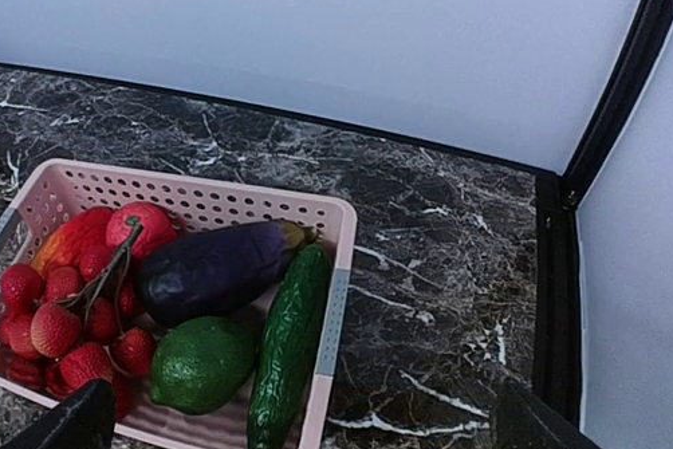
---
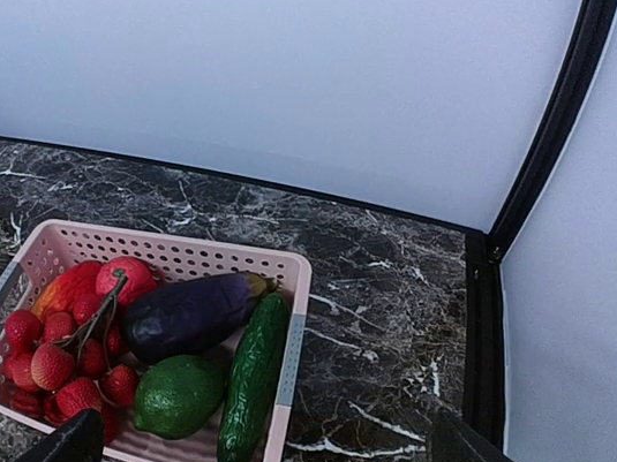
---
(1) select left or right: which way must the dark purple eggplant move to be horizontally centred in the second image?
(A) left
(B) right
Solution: (B) right
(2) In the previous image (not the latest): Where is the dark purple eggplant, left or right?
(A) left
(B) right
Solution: (A) left
